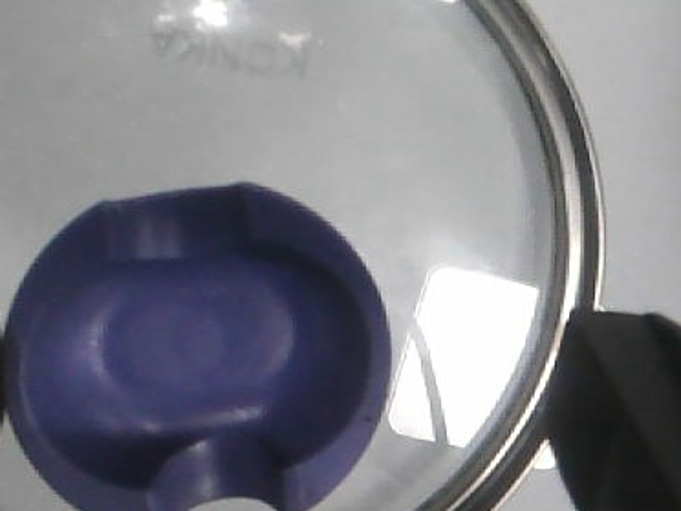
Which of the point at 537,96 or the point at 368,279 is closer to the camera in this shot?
the point at 368,279

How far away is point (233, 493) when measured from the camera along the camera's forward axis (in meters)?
0.154

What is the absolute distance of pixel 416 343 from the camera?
8.44 inches

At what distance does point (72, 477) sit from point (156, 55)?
8.8 cm

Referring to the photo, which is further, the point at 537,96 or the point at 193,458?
the point at 537,96

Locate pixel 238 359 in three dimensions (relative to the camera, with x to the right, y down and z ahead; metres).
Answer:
(-0.017, 0.017, 0.151)

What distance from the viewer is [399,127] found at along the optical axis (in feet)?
0.654

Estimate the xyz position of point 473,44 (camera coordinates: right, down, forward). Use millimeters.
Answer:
(29, -46, 196)

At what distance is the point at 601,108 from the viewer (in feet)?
0.676

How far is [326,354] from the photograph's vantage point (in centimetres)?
15.0

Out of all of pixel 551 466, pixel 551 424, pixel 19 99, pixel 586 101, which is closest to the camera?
pixel 551 424

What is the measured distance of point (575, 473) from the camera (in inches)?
4.03

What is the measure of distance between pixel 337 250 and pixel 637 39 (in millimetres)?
100

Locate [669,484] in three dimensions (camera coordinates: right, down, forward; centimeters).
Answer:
(2.8, 1.9, 8.2)

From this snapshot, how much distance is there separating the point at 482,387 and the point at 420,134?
6.3 cm

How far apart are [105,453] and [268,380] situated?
29mm

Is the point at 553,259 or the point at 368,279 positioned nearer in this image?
the point at 368,279

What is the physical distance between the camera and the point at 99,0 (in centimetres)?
18.1

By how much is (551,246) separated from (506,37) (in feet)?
0.161

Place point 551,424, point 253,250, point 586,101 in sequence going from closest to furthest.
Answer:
point 551,424 → point 253,250 → point 586,101

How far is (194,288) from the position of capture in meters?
0.147

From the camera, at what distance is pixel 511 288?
0.702 ft

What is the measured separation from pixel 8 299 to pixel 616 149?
141 mm
